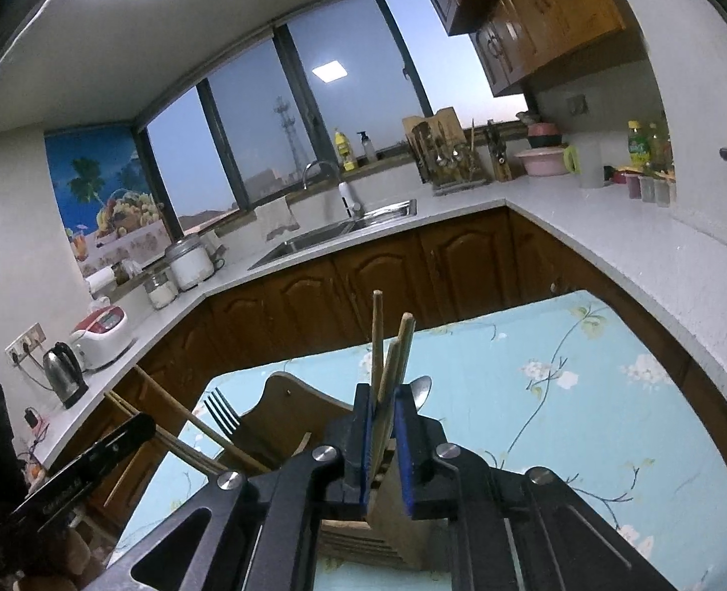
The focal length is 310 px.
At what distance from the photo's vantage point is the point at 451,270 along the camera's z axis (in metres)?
1.185

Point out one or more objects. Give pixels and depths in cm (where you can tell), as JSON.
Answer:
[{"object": "spoon", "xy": [420, 390]}, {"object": "wooden utensil holder", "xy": [280, 410], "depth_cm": 21.1}, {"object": "fork", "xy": [222, 410], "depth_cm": 22.8}, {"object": "rice cooker", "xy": [102, 330]}, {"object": "kettle", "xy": [65, 370]}]

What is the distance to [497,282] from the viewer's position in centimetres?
117.4

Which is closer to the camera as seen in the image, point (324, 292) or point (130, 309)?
point (324, 292)

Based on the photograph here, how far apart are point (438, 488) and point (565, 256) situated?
723 millimetres

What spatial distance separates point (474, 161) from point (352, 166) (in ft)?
2.134

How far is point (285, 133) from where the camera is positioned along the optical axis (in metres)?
1.727

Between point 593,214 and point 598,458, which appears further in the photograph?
point 593,214

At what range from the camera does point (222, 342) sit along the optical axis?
57.88 inches

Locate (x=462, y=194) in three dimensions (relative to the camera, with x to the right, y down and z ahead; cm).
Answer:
(44.4, -46.0, 129.7)

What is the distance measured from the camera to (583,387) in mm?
284

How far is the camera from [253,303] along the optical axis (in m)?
1.391

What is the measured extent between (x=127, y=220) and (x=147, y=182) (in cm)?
42.4

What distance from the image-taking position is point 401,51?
1.405 meters

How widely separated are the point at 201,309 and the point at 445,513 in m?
1.563

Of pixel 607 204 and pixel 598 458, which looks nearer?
pixel 598 458

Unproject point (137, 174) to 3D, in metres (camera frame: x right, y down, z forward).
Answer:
(-1.723, -0.946, 1.747)

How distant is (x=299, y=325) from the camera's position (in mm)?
1403
